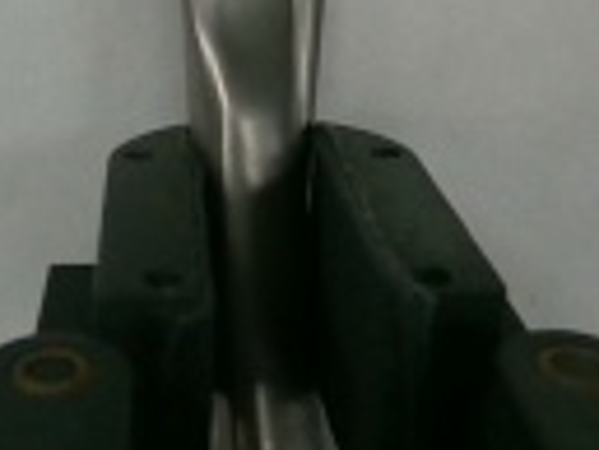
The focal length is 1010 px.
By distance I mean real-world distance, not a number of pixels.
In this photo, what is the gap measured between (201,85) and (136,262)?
0.073 feet

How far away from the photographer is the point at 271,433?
0.089 meters

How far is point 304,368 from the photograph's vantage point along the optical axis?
91 millimetres

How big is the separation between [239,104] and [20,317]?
1.47 inches

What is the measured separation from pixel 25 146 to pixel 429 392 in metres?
0.055

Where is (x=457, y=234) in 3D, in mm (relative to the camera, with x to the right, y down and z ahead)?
(12, 1, 79)

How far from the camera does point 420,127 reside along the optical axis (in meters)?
0.114

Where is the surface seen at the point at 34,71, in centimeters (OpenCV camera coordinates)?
(-2.9, -1.7, 10.6)

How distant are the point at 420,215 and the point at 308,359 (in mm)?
18

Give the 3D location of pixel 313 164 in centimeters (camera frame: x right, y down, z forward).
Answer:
(0.1, -0.5, 9.0)

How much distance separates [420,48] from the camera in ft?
0.372

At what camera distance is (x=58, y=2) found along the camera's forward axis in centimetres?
10.6

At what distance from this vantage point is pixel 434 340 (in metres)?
0.072

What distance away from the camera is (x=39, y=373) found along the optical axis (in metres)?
0.065

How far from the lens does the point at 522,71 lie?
0.379ft

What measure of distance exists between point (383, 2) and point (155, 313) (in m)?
0.055

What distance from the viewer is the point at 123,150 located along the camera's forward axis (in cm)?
9.8

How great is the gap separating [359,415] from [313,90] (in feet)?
0.122
